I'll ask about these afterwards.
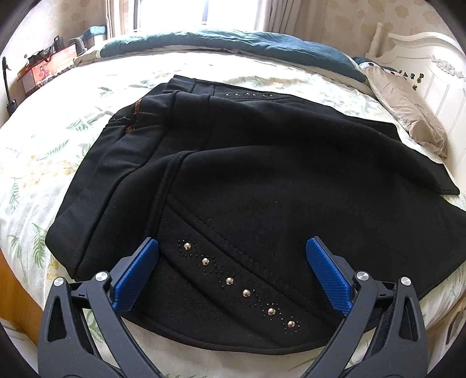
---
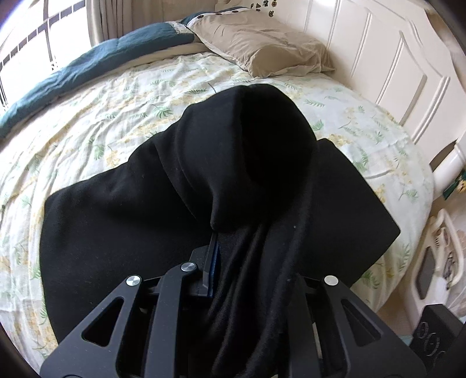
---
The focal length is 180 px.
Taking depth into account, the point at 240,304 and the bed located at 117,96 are 474 mm apart.
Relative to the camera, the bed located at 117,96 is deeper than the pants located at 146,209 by 189 mm.
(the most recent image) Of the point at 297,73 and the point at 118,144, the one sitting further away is the point at 297,73.
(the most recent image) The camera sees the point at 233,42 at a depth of 399 mm.
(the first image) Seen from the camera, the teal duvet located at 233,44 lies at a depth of 538 mm.
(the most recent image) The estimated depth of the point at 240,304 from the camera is 71 mm.
